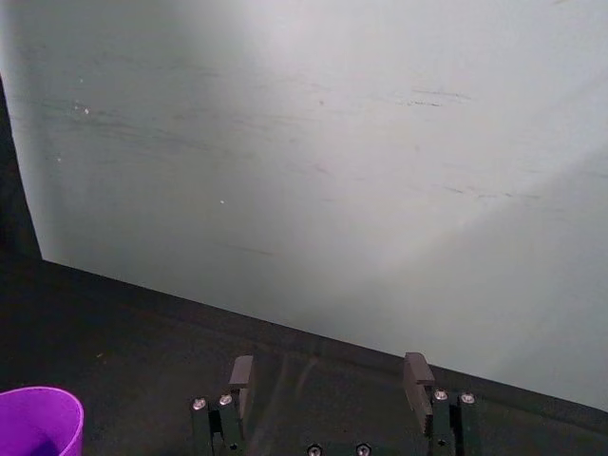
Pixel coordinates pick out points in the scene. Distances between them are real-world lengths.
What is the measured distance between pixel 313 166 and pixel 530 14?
1.271 feet

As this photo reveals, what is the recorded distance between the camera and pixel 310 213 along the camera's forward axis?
27.67 inches

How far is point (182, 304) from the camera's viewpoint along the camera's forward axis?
0.442 meters

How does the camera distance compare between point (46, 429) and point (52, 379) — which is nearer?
point (46, 429)

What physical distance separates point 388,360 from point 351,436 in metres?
0.106

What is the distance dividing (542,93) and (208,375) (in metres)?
0.590

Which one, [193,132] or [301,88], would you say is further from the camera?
[193,132]

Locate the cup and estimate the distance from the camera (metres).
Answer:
(36, 419), 0.196 metres

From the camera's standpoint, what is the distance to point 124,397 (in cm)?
32.0

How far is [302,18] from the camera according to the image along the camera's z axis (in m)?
0.611

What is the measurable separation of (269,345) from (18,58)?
847 mm

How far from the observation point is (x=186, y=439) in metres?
0.288

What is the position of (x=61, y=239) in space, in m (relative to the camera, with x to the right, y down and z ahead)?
(-0.594, 0.028, 0.910)

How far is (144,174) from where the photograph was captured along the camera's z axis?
30.69 inches

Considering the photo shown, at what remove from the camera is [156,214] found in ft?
2.627

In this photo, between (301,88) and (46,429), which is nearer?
(46,429)

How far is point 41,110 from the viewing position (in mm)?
812

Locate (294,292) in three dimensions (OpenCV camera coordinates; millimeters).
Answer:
(-19, 130, 765)
